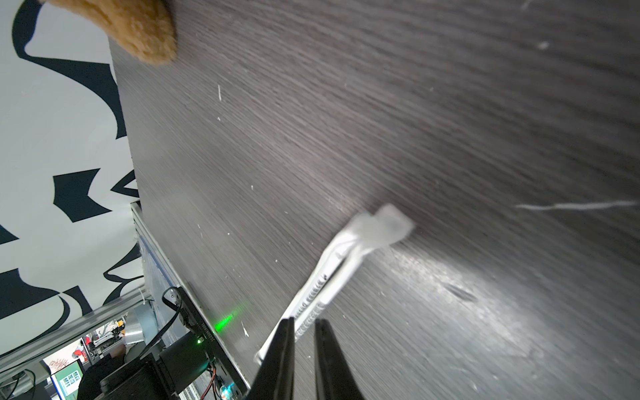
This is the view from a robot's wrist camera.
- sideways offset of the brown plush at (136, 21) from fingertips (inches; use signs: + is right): -5
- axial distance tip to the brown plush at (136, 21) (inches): 5
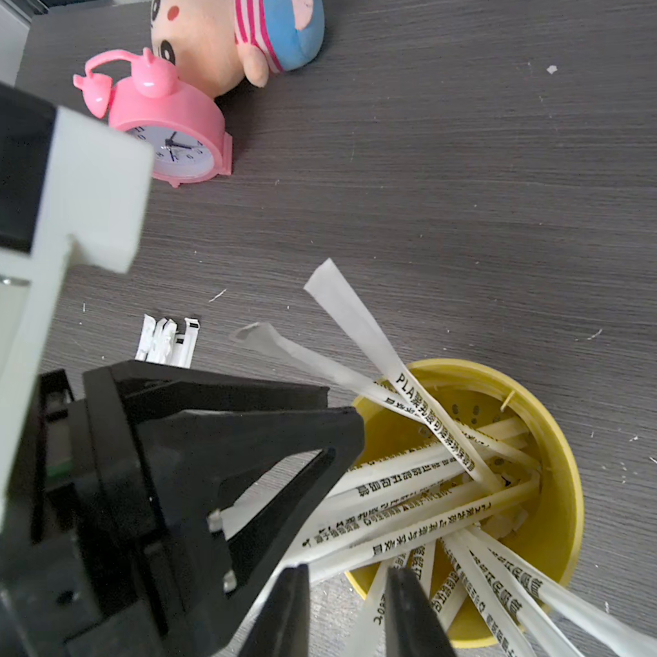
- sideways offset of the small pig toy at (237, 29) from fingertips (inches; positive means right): -4
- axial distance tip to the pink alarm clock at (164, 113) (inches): 14
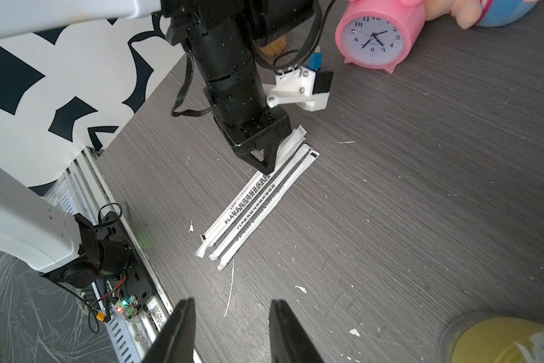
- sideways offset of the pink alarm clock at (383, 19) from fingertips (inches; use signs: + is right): +7
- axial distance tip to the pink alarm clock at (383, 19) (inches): 12
